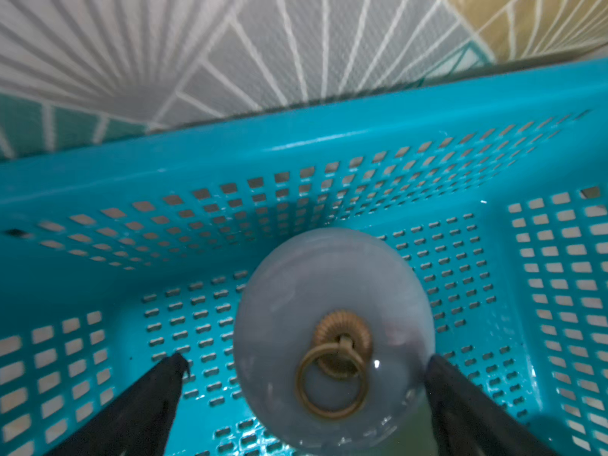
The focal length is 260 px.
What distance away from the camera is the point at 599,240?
15.7cm

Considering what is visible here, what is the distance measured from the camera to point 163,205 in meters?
0.10

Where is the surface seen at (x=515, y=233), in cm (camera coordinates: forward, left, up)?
(19.8, -16.1, -0.4)

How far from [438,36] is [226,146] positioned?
88 mm

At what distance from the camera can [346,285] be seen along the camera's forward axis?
0.09 m

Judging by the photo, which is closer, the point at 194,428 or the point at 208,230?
the point at 208,230

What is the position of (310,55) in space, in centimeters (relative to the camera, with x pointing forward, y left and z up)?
(8.7, -0.2, 5.5)

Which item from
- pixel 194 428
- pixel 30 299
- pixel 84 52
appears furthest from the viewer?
pixel 194 428

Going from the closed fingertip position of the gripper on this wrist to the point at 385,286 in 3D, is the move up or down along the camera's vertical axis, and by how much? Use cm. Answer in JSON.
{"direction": "up", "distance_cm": 3.0}

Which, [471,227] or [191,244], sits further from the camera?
[471,227]

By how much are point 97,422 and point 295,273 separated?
6.6 cm

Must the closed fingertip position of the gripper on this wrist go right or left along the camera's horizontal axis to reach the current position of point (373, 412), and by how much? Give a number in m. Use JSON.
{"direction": "right", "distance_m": 0.026}

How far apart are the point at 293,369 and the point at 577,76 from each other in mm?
156

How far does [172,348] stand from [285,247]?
0.409ft

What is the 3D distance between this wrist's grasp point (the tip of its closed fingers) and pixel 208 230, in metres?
0.07

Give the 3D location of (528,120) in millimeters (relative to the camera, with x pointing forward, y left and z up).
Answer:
(115, -100, 45)

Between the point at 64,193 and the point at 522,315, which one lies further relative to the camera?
the point at 522,315

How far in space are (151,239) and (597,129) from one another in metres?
0.23

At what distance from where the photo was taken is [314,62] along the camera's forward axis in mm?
89

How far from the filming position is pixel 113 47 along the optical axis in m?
0.07

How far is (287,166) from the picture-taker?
0.313ft

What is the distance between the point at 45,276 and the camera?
4.35 inches

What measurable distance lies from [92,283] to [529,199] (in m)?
0.28

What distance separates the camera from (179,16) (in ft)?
0.23

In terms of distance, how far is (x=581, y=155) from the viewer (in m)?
0.15

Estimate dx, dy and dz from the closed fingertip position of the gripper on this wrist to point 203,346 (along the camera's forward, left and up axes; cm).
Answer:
(7.4, 6.5, -2.4)

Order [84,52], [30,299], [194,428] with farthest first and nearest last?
[194,428], [30,299], [84,52]
